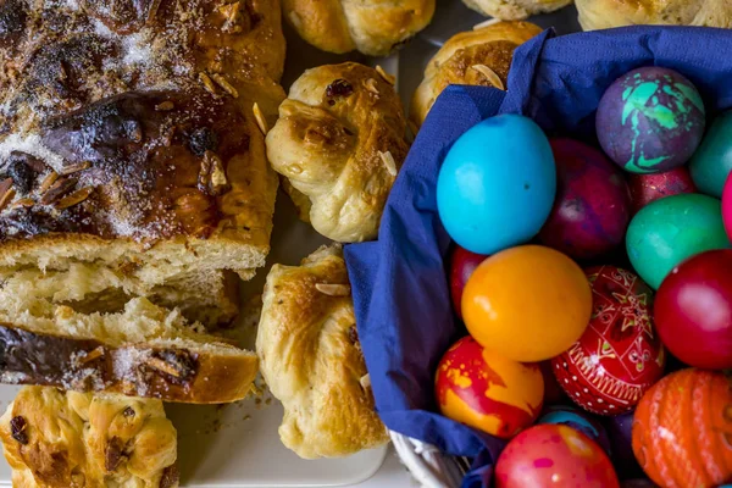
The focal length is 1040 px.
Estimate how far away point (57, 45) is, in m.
0.49
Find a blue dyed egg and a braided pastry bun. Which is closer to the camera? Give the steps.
Blue dyed egg: pixel (497, 184), depth ≈ 40.0 cm
Braided pastry bun: pixel (340, 148), depth ≈ 46.9 cm
Compare the depths: 40.0 < 46.9
Answer: blue dyed egg
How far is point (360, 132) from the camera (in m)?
0.48
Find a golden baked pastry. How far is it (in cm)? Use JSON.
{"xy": [317, 360], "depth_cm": 46.1}
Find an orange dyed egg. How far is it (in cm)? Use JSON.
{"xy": [527, 303], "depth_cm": 39.2}
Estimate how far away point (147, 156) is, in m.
0.46
